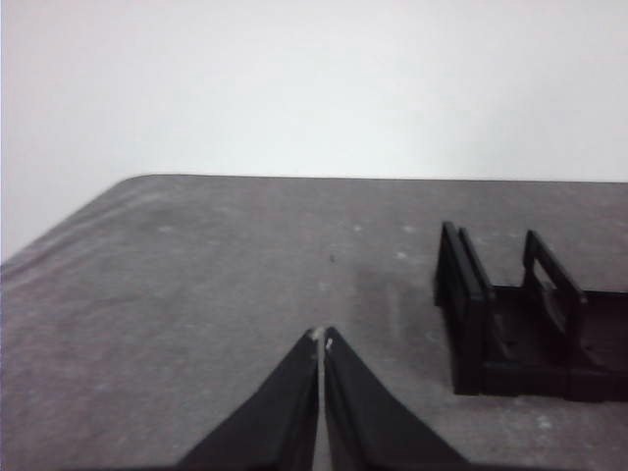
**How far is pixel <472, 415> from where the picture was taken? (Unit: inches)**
11.4 inches

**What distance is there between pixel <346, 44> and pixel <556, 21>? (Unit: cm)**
29.7 centimeters

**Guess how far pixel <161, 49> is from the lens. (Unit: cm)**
67.4 centimeters

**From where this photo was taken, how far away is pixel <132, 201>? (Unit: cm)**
64.0 centimeters

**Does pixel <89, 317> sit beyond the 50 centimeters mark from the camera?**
Nope

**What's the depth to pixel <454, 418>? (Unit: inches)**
11.3 inches

